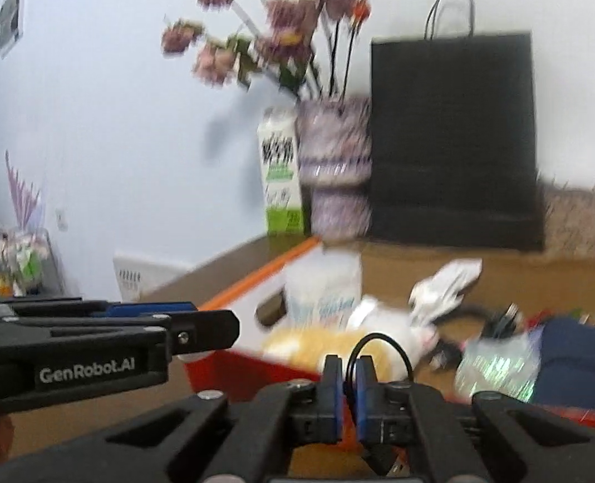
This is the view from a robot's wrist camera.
Check which of pixel [249, 16] and pixel [529, 51] is farther from the camera.
pixel [249, 16]
Check which of pixel [160, 195] and pixel [123, 297] is farther from the camera.
pixel [123, 297]
Check which of pixel [557, 212] and pixel [91, 93] is farther from the camera.
pixel [91, 93]
Need depth of pixel [89, 49] from the camera. Report lengths in centimetres.
112.7
